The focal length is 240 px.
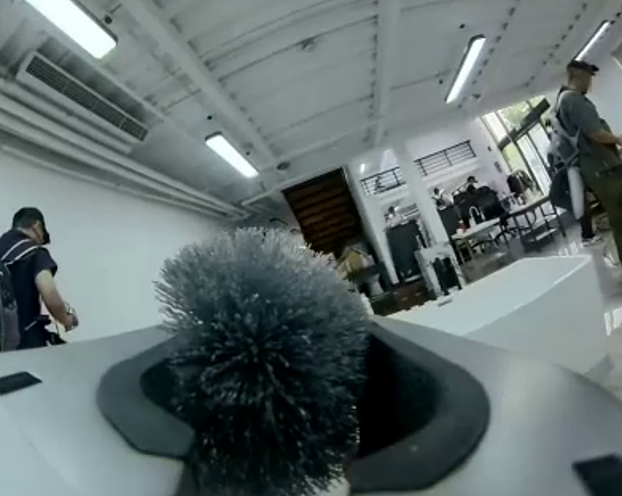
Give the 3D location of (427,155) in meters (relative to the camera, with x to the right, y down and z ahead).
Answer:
(2.528, -1.894, 4.638)

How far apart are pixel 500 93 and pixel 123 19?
5570mm

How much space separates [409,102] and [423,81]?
16.54 inches

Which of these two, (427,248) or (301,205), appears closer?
(427,248)

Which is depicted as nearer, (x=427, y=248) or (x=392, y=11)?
(x=392, y=11)

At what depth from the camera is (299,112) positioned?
2.559 m

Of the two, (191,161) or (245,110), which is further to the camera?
(191,161)

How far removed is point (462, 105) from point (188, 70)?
14.601ft

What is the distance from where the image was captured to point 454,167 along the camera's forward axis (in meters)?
4.542

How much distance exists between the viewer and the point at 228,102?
6.029ft

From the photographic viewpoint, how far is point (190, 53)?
4.092 feet

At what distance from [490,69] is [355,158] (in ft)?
8.533

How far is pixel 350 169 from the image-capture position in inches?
159.14

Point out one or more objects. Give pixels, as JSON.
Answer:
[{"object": "bristles", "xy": [261, 368]}]

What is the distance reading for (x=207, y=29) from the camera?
120.7 cm

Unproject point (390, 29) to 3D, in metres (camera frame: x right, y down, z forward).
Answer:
(0.742, -1.837, 1.496)

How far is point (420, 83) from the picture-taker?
263.2 centimetres

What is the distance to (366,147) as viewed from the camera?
3647mm
